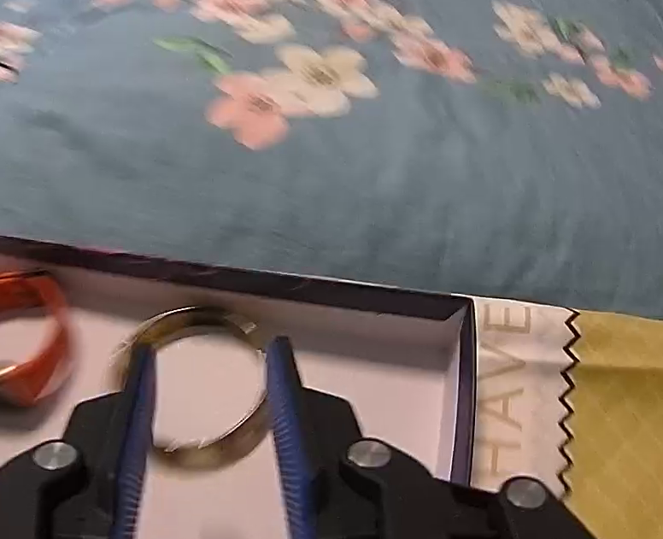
**Question:** Is it the case that pixel column 386, row 293 is closer to the camera than pixel column 348, row 34?
**Answer:** yep

**Question:** For the log: distance between pixel column 43, row 138 and pixel column 348, row 34? [centimeters] No need to be exact. Number only.
**Answer:** 32

**Question:** Is pixel column 43, row 138 further back in the scene than pixel column 334, row 60?
**Answer:** nope

**Question:** For my depth test, please say which of pixel column 412, row 185 and pixel column 502, row 407 is the farther object.
**Answer:** pixel column 412, row 185

**Question:** How far is pixel column 414, row 332 from where the picture was taken? [centimeters] No need to be exact. Number only.
**Answer:** 19

